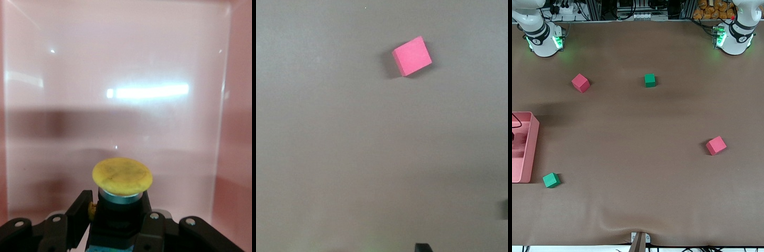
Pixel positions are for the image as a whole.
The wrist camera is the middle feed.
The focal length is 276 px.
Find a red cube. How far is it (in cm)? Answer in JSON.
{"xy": [411, 55], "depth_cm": 56.4}
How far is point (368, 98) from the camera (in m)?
0.651
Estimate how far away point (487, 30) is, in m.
0.598
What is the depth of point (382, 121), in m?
0.662
